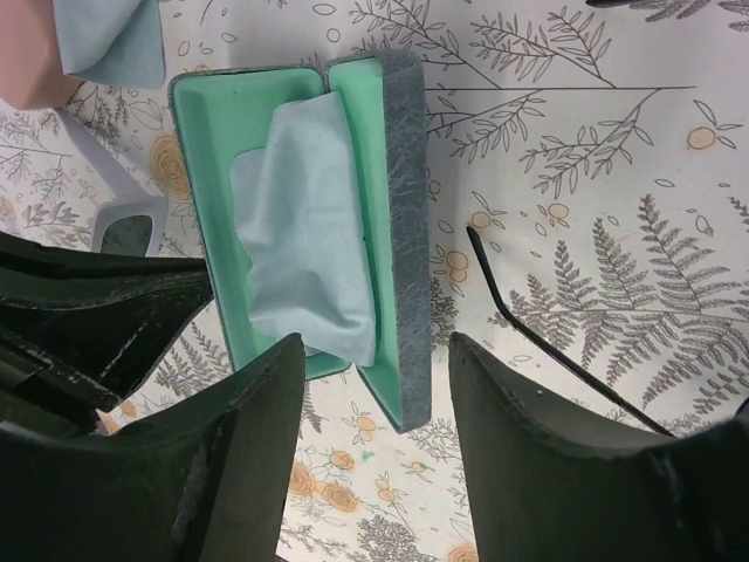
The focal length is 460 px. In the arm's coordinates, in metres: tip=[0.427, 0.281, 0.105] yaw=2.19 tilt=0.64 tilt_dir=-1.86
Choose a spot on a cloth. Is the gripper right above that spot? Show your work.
Cloth: at (300, 231)
Where the gripper would land: (417, 299)
Gap right in the image ≈ -0.069 m
Gap up in the image ≈ 0.015 m
Image right, in the arm's axes = (cos(yaw), sin(yaw)) = (cos(2.19), sin(2.19)) = (-0.580, 0.814)
Image up, in the arm's axes = (-sin(yaw), cos(yaw)) = (-0.814, -0.580)
Move = gap right × image right + gap up × image up = -0.069 × (-0.580, 0.814) + 0.015 × (-0.814, -0.580) = (0.028, -0.065) m
Goal = tip + move = (0.427, 0.281) + (0.028, -0.065) = (0.455, 0.216) m
Distance to move = √(0.028² + (-0.065)²) = 0.071 m
Lined up (within 0.02 m)? 0.071 ≥ 0.02, so no
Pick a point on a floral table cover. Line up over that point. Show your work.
Floral table cover: at (589, 139)
Where the gripper would land: (417, 299)
Gap right in the image ≈ 0.055 m
Gap up in the image ≈ 0.059 m
Image right, in the arm's axes = (cos(yaw), sin(yaw)) = (cos(2.19), sin(2.19)) = (-0.580, 0.814)
Image up, in the arm's axes = (-sin(yaw), cos(yaw)) = (-0.814, -0.580)
Move = gap right × image right + gap up × image up = 0.055 × (-0.580, 0.814) + 0.059 × (-0.814, -0.580) = (-0.080, 0.011) m
Goal = tip + move = (0.427, 0.281) + (-0.080, 0.011) = (0.347, 0.292) m
Distance to move = √((-0.080)² + 0.011²) = 0.081 m
Lined up before the move (within 0.02 m)? 0.081 ≥ 0.02, so no
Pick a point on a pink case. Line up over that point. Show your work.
Pink case: at (35, 82)
Where the gripper would land: (417, 299)
Gap right in the image ≈ -0.232 m
Gap up in the image ≈ 0.086 m
Image right, in the arm's axes = (cos(yaw), sin(yaw)) = (cos(2.19), sin(2.19)) = (-0.580, 0.814)
Image up, in the arm's axes = (-sin(yaw), cos(yaw)) = (-0.814, -0.580)
Move = gap right × image right + gap up × image up = -0.232 × (-0.580, 0.814) + 0.086 × (-0.814, -0.580) = (0.065, -0.239) m
Goal = tip + move = (0.427, 0.281) + (0.065, -0.239) = (0.492, 0.042) m
Distance to move = √(0.065² + (-0.239)²) = 0.248 m
Lined up before the move (within 0.02 m)? 0.248 ≥ 0.02, so no
